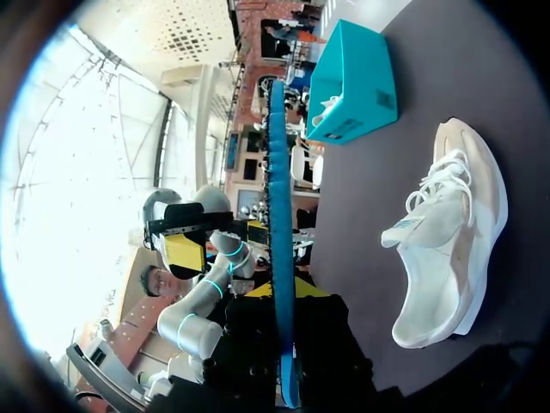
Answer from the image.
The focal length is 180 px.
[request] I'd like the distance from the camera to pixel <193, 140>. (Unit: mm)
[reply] 6105 mm
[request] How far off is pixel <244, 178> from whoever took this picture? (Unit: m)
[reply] 6.929 m
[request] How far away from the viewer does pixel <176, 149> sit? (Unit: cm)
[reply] 620.3 cm
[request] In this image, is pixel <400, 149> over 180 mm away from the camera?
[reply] yep
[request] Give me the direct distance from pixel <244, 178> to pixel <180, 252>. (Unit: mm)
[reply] 7113 mm
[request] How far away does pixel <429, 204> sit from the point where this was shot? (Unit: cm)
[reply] 13.0 cm
